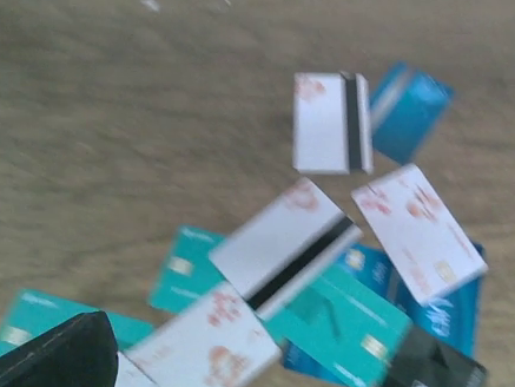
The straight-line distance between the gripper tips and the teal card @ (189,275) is 215 millimeters.
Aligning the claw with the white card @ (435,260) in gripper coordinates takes 71 millimeters to the right and 109 millimeters down.
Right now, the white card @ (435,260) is 221 millimeters from the gripper tips.
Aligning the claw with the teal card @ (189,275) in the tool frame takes 87 millimeters to the left and 110 millimeters down.
